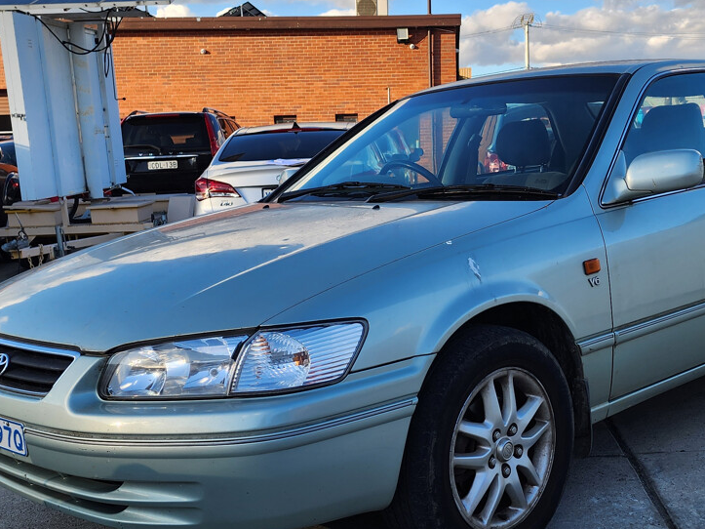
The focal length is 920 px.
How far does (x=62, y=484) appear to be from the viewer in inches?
105

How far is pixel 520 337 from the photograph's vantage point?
9.23 feet

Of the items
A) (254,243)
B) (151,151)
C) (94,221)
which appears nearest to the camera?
(254,243)

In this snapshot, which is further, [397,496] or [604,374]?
[604,374]

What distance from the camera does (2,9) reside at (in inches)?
355

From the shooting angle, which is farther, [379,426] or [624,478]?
[624,478]

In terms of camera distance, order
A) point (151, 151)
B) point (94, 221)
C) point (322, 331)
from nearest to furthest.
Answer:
point (322, 331) → point (94, 221) → point (151, 151)

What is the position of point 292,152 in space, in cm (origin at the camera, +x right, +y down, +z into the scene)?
(-58, -108, 910)

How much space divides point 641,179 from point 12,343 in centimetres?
210

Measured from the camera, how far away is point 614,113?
3407 mm

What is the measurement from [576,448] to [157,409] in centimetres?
154

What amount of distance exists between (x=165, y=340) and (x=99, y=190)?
8086 mm

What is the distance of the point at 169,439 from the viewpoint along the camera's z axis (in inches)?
94.9

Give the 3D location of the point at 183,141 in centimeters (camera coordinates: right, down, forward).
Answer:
(-219, -161, 1239)

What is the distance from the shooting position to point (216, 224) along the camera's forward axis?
355 centimetres

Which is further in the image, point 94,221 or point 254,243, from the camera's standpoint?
point 94,221

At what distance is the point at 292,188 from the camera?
4.08 meters

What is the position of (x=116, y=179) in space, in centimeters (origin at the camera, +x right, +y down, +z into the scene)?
(-260, -94, 1056)

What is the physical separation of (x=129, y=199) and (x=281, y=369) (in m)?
7.30

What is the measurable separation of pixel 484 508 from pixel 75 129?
26.7ft

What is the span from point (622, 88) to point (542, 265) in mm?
1009

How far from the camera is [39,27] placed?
30.8 feet

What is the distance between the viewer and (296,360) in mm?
2443
